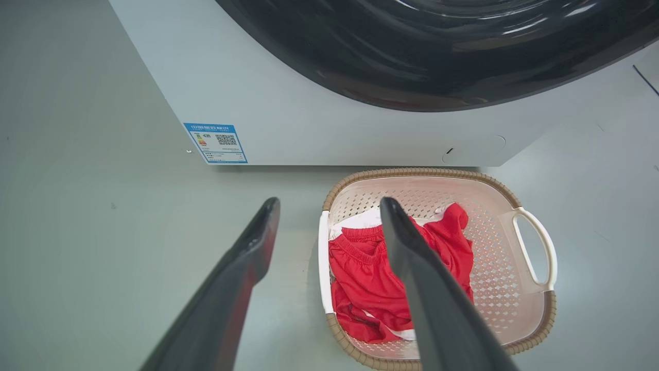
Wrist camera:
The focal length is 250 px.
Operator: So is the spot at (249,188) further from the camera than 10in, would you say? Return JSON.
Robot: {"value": true}
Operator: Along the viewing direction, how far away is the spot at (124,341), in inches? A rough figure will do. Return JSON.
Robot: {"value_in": 13}
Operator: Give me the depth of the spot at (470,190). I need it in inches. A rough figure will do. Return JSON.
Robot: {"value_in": 15}
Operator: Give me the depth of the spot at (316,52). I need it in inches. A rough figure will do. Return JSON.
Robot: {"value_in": 10}
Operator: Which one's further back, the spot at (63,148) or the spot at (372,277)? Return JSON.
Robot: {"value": "spot at (63,148)"}
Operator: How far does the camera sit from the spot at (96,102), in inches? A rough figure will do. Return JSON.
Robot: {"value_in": 19}
